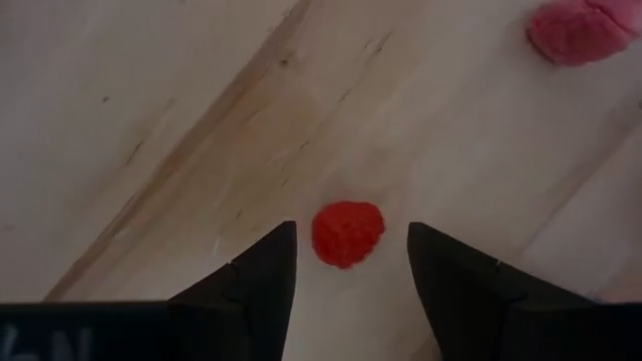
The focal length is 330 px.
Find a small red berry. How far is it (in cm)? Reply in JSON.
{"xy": [347, 233], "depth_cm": 11.2}
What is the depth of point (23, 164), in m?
0.107
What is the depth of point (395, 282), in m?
0.136
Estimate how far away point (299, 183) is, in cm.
12.3
